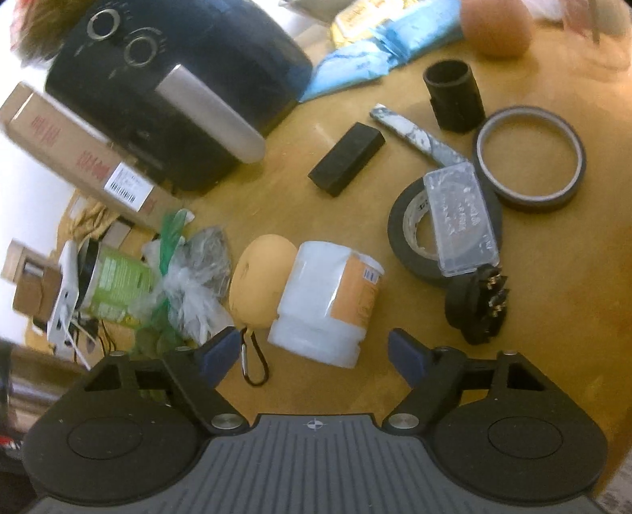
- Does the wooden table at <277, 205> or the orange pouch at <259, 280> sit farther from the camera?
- The wooden table
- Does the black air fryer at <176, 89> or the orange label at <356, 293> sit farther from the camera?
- The black air fryer
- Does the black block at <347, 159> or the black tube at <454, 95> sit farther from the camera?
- The black block
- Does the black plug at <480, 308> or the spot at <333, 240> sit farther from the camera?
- The spot at <333, 240>
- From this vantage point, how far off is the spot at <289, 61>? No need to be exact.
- 0.31 m
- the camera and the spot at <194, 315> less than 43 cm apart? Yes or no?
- Yes
